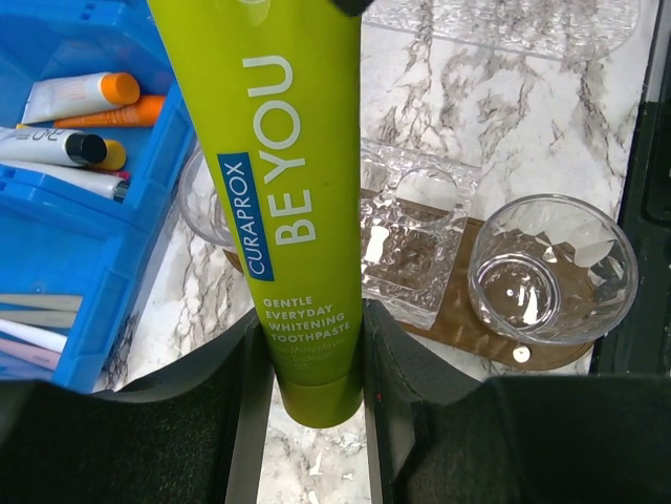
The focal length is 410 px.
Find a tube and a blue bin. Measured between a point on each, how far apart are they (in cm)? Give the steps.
Tube: at (68, 97), depth ≈ 39.8 cm
Blue bin: at (70, 240), depth ≈ 40.1 cm
Gap across the image ≈ 14.1 cm
Depth gap = 40.1 - 39.8 = 0.3 cm
Distance = sqrt(gap across the image^2 + depth gap^2) = sqrt(14.1^2 + 0.3^2) = 14.1 cm
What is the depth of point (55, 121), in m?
0.437
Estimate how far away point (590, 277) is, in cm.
25.2
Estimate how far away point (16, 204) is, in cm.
31.8
